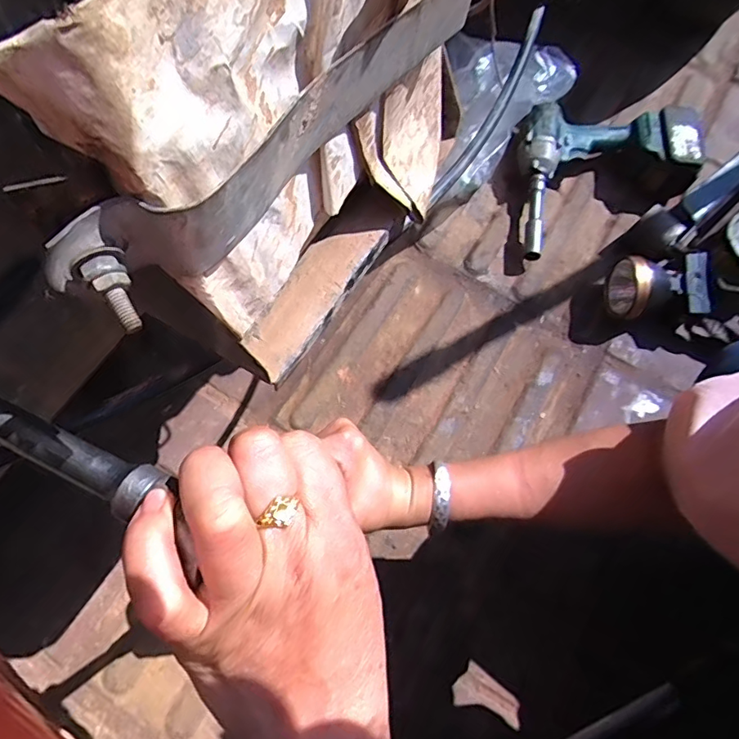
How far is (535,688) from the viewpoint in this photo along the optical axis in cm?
51.1

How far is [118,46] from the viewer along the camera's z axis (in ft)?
0.386

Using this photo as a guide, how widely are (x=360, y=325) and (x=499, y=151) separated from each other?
0.320 m

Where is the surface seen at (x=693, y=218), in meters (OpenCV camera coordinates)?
(0.447, -0.208, 0.703)

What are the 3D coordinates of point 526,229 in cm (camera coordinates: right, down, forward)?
(21.8, -19.6, 71.2)

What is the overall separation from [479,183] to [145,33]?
67.3cm

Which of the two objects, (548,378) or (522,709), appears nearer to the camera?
(522,709)

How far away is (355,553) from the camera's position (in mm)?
189

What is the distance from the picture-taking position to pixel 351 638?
18.6 centimetres

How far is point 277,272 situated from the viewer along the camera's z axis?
20.9 centimetres

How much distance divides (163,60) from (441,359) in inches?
21.36

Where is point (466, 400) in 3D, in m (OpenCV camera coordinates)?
(0.119, 0.038, 0.625)

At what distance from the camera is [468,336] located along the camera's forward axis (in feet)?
2.180

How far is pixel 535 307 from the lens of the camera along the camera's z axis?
69.5cm

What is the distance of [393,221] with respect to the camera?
283 millimetres

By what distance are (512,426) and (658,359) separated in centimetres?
22.7

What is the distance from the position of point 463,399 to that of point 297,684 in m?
0.473

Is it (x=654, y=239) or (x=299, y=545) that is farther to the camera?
(x=654, y=239)

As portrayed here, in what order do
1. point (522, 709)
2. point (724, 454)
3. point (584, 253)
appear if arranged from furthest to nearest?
point (584, 253), point (522, 709), point (724, 454)

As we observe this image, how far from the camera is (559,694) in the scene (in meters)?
0.509

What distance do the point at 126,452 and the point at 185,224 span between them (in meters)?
0.492

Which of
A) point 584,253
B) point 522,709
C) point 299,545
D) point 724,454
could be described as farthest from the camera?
point 584,253

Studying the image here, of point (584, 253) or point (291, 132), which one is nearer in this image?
point (291, 132)
